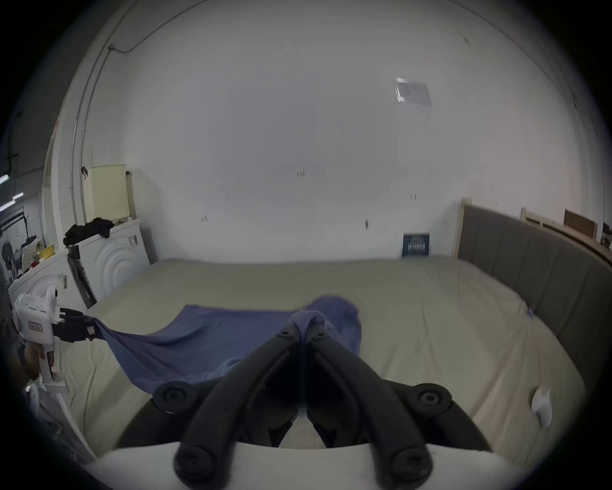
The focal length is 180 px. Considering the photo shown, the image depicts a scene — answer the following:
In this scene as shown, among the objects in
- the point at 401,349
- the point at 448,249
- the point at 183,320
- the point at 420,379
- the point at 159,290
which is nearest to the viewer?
the point at 420,379

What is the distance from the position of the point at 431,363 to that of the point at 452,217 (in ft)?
3.00

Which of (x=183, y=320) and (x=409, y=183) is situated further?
(x=409, y=183)

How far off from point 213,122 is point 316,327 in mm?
1224

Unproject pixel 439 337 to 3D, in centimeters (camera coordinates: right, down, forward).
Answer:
(36.0, 24.9, 36.1)

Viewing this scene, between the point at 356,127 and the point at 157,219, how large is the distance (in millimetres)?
1507

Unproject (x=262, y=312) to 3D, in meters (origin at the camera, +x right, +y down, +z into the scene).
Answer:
(-0.144, 0.222, 0.568)

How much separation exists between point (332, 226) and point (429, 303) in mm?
614

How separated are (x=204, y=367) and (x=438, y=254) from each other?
4.033 feet

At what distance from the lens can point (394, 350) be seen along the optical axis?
0.37 m

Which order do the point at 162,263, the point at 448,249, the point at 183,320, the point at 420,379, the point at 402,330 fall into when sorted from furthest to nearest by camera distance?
the point at 162,263 → the point at 448,249 → the point at 183,320 → the point at 402,330 → the point at 420,379

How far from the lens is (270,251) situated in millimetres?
1043

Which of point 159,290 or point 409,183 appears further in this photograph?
point 409,183

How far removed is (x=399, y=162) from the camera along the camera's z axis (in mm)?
811

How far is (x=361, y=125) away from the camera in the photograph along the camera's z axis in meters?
0.78

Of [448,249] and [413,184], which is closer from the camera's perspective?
[413,184]

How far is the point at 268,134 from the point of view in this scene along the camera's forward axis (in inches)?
33.24

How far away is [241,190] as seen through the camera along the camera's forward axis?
0.96m

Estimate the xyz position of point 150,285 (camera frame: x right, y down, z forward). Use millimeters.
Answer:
(-840, 218, 726)

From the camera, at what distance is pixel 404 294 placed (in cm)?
58.5

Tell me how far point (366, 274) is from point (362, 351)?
1.382 ft

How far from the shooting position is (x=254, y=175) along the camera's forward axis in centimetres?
92.2

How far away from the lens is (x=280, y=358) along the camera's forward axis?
2.78 inches
